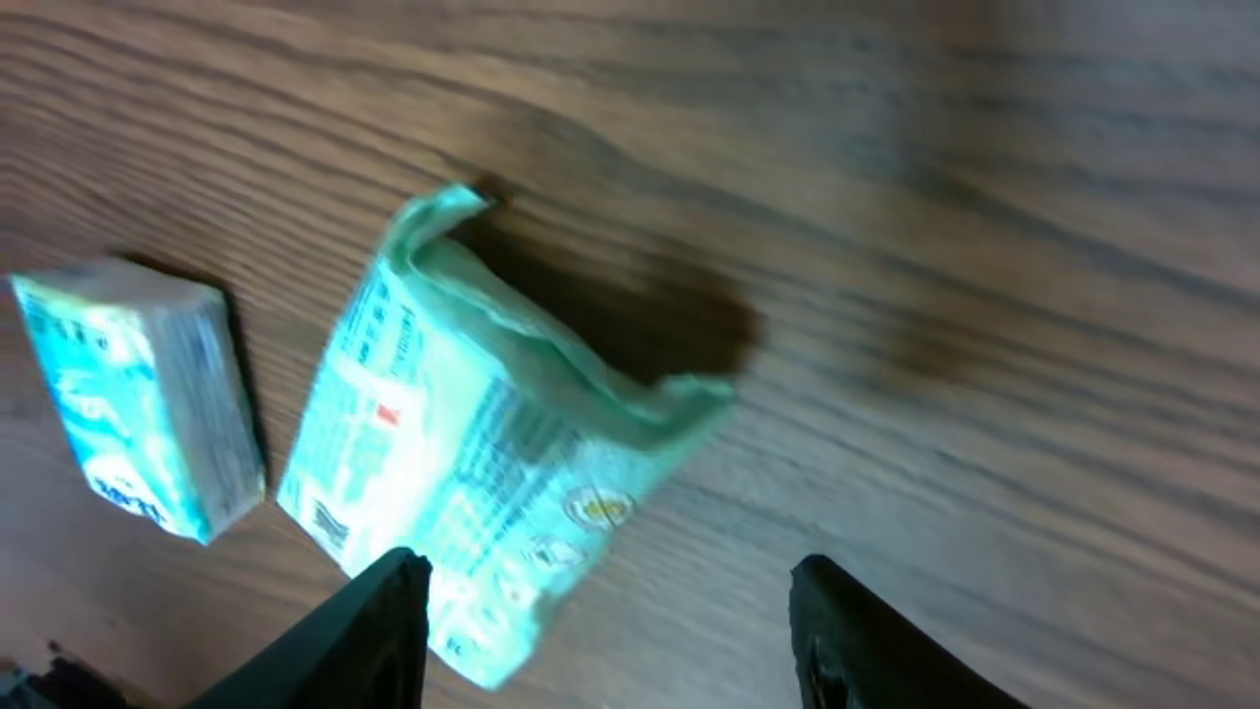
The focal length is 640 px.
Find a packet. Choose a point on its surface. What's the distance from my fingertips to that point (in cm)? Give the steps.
Where the fingertips would meet: at (622, 586), depth ≈ 9.5 cm
Packet: at (473, 453), depth ≈ 11.6 cm
Ahead = object depth - fingertip depth = 11.6 - 9.5 = 2.1 cm
Right of the fingertips ≈ -2.7 cm
Down from the fingertips ≈ -1.6 cm
Straight-line distance = √(ahead² + right² + down²) = √(2.1² + (-2.7)² + (-1.6)²) = 3.8 cm
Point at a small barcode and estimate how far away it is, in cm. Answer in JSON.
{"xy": [331, 522], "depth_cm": 15.0}
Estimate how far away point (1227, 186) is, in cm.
8.2
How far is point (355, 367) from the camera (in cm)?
12.2
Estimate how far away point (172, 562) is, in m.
0.257
